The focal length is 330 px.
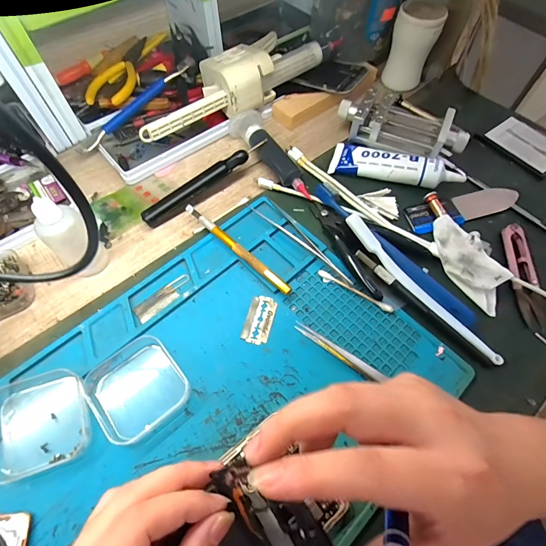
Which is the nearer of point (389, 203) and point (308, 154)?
point (389, 203)

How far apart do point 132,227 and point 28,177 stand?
0.468 ft

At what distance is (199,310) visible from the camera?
285 millimetres

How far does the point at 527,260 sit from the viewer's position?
0.993ft

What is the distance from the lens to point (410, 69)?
1.404ft

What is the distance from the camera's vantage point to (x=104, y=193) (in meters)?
0.354

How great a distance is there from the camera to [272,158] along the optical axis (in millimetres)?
360

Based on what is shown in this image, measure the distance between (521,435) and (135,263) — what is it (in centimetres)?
31.6

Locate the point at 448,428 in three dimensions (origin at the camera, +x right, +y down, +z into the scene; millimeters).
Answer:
(78, 70, 147)

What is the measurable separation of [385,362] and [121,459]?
20.7 cm

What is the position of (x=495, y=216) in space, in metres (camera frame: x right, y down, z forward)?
(0.228, -0.058, 0.340)

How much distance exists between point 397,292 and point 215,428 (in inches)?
7.31

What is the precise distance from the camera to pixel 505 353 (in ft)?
0.875

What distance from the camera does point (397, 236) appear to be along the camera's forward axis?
0.315 m

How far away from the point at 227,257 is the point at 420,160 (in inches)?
8.70

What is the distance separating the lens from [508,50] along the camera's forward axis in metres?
0.945

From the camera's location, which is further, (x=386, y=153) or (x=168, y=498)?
(x=386, y=153)

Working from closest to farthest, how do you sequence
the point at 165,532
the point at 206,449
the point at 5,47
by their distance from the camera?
the point at 165,532
the point at 206,449
the point at 5,47

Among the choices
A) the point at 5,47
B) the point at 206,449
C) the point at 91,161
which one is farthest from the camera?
the point at 91,161

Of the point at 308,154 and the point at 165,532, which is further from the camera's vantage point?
the point at 308,154

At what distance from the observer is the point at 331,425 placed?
0.145m

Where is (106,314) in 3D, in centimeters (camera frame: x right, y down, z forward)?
(-14.1, 3.5, 27.9)

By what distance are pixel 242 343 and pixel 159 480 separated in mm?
114
